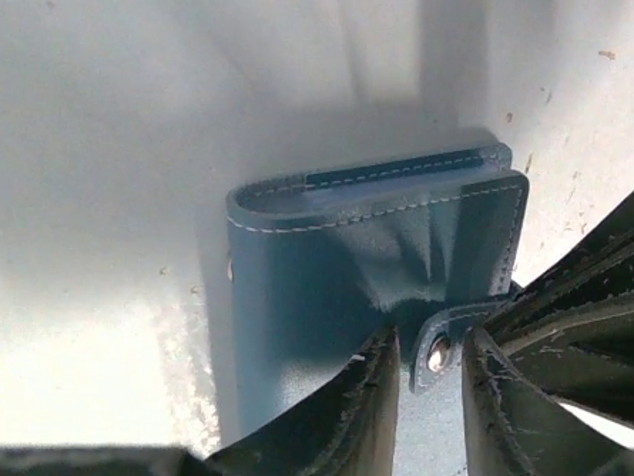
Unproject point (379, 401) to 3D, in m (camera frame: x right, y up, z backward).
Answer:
(0.012, -0.031, -0.114)

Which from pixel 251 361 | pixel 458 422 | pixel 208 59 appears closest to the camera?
pixel 208 59

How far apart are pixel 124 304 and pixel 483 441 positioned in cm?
7.9

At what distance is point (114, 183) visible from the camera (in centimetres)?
12.1

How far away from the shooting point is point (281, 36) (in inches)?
4.80

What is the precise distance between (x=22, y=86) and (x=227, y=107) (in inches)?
1.31

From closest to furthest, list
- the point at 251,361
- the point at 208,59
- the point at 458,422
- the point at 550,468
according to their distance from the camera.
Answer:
the point at 550,468
the point at 208,59
the point at 251,361
the point at 458,422

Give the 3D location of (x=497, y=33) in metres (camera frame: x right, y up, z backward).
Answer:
(0.043, 0.049, -0.142)

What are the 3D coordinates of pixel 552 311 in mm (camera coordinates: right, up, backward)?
(52, -16, -129)

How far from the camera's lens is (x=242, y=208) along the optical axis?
0.413 ft

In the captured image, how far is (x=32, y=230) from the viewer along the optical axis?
0.119 metres

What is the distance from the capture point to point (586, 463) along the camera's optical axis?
0.068 meters

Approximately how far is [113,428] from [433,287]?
79 millimetres

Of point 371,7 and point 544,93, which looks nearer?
point 371,7

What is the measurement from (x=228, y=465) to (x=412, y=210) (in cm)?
7.7

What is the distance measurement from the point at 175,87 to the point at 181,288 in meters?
0.042

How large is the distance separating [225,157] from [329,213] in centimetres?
2.3

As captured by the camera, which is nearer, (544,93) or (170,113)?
(170,113)

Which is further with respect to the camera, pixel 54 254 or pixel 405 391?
pixel 405 391

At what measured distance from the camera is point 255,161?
13.1 cm

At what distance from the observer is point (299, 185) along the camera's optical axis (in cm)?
13.6

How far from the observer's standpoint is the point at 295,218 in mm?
125

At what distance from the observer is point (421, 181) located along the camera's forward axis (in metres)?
0.141
